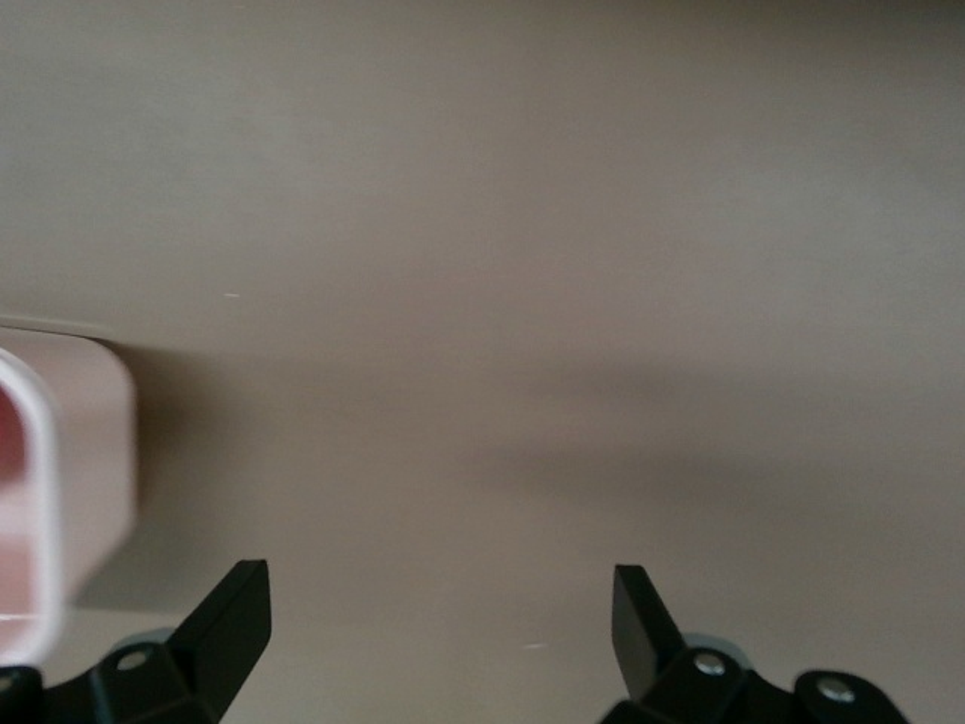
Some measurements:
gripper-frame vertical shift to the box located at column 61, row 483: 39 mm down.
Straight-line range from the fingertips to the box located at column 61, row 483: 328 mm.
